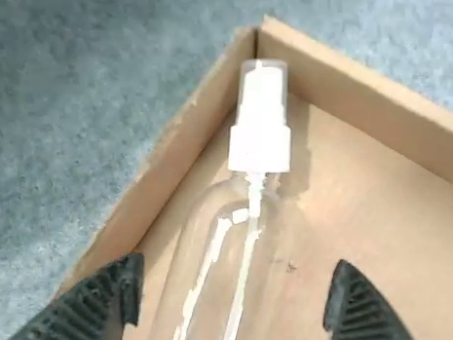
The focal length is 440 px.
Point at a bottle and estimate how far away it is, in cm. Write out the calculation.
Position in the image: (225, 277)
Endpoints: (181, 231), (282, 262)
Size in pixels = √((282 - 181)² + (262 - 231)²) = 106 px
Physical size ≈ 4.4 cm
Distance from the camera = focal length · physical size / size in pixels = 440 · 4.4 / 106 = 18.3 cm
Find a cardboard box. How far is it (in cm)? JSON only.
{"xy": [384, 184], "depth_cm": 17.6}
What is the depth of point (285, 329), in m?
0.179
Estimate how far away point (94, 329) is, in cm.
9.8
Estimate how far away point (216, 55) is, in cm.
19.8
